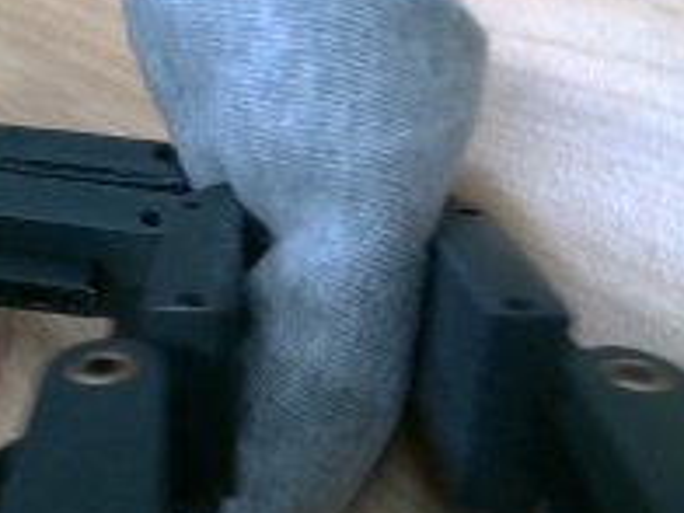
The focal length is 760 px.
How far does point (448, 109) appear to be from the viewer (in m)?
0.086

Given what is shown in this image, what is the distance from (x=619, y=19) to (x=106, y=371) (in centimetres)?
9.9

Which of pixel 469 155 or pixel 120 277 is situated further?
pixel 469 155

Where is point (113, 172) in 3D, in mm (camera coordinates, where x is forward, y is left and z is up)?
(97, 30, 11)

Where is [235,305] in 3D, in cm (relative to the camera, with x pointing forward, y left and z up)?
(7.2, 1.0, -0.5)

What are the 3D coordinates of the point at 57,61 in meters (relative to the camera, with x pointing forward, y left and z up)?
(0.192, 0.075, 0.052)

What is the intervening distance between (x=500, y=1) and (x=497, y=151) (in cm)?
3.2

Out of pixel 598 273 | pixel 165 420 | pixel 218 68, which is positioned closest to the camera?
pixel 165 420

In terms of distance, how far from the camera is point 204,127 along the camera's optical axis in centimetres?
8.9

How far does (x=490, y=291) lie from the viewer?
0.075 metres

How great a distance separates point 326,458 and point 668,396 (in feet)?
0.111

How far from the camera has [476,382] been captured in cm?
7.3

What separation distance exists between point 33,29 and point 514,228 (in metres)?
0.157

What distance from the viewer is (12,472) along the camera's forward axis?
2.09 inches

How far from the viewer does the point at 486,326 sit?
7.1 cm

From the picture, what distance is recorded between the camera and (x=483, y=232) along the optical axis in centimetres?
8.7

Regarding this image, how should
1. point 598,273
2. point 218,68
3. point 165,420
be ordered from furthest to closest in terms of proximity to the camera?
point 598,273
point 218,68
point 165,420

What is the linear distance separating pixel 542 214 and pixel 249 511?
6.0 cm

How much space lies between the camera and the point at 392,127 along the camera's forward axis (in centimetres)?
8.1

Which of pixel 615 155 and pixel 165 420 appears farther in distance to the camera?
pixel 615 155

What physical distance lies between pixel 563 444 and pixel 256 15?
0.051m

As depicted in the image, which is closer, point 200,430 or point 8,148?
point 200,430

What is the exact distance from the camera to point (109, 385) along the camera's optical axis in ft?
0.208
